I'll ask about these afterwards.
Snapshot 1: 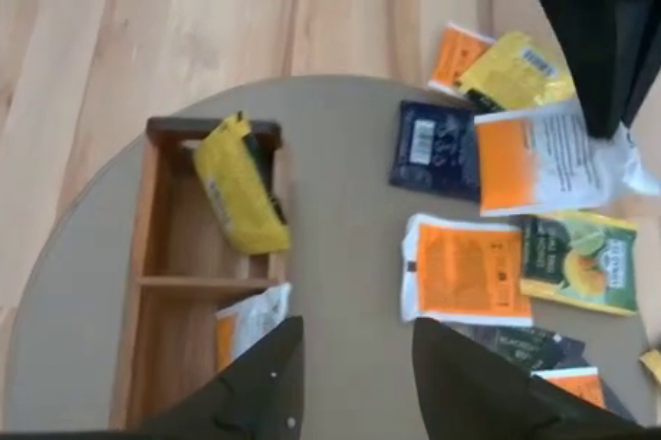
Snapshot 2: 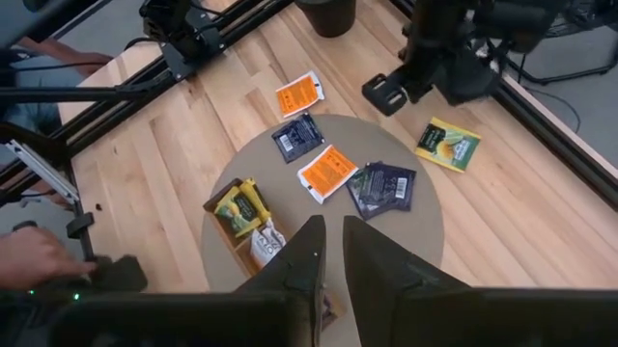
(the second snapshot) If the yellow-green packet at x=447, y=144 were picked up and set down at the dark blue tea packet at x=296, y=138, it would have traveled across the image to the left.
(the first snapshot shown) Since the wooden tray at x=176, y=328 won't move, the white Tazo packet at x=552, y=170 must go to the left in the image to meet it.
